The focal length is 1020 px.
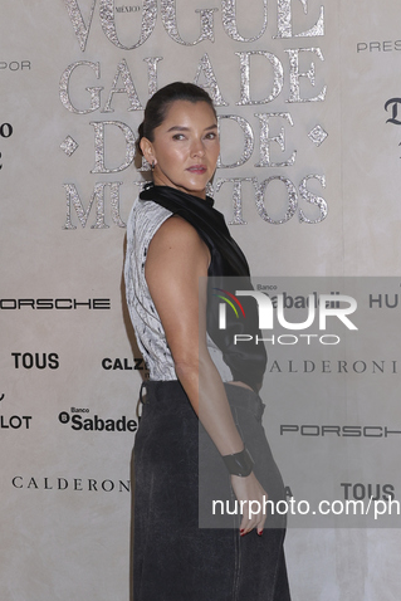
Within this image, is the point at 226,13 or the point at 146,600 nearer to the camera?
the point at 146,600

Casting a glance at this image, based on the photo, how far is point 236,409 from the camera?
2375 mm

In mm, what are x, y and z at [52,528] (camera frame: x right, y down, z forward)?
(-486, 744, 3292)

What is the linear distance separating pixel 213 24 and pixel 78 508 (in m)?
1.56

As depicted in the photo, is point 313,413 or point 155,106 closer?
point 155,106

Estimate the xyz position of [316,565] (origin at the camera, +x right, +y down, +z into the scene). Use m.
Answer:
(0.36, 0.81, 3.09)

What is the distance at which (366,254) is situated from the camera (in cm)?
305

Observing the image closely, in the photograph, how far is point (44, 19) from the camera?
330 cm

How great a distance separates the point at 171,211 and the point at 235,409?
0.48 meters

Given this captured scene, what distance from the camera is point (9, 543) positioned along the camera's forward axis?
3.33m

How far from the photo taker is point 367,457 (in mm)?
3041

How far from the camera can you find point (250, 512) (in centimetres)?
225

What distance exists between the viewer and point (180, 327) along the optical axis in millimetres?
2214

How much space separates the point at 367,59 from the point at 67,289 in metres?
1.15

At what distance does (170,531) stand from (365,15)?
1635 mm

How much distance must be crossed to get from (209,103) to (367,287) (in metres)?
0.87

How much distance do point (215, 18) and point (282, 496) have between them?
1489 mm

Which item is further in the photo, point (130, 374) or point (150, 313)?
point (130, 374)

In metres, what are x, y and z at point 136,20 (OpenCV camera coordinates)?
(-0.20, -0.85, 3.22)

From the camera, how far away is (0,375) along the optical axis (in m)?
3.33

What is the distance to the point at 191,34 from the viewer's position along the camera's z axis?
3168mm
